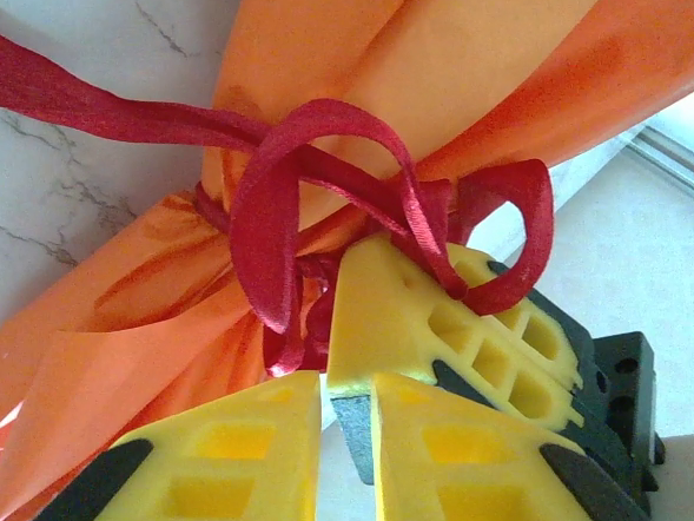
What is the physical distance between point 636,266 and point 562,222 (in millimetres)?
109

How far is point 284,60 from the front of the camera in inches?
3.77

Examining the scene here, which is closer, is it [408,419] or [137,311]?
[408,419]

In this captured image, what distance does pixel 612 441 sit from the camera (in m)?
0.111

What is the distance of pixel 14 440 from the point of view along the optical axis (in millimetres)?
110

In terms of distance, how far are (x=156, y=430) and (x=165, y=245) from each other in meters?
0.062

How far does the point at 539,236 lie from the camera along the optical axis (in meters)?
0.107

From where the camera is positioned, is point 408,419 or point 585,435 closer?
point 408,419

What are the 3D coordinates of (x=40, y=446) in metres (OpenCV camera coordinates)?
(-0.074, 0.045, 0.110)

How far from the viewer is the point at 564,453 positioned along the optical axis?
0.063 metres

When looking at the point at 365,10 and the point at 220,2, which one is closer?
the point at 365,10

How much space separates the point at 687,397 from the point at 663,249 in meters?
0.186

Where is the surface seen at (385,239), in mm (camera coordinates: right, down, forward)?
(10, -5, 122)

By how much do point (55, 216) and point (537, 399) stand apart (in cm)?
14.1

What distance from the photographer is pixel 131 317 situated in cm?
12.1

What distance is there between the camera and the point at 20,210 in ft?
0.412

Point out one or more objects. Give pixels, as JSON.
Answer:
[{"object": "red ribbon", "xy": [286, 196]}]

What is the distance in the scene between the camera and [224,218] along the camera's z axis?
119 mm
